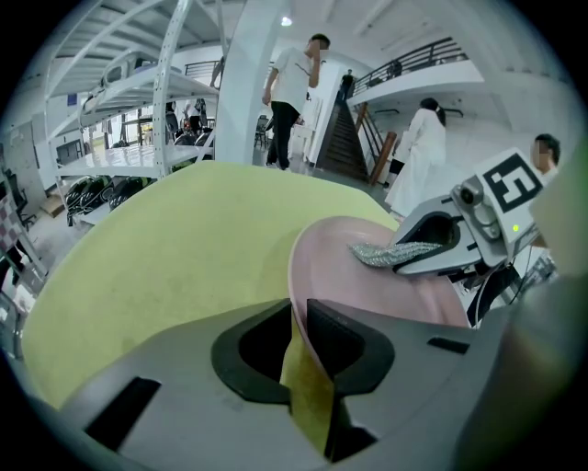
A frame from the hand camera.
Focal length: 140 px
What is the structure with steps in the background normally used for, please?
Walking between floors
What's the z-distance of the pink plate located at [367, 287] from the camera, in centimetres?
approx. 15.0 cm
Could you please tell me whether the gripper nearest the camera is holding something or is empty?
It is holding the rim of the pink plate between its black fingertips.
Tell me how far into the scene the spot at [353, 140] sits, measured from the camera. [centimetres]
approx. 310.5 cm
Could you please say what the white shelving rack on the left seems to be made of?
Painted metal
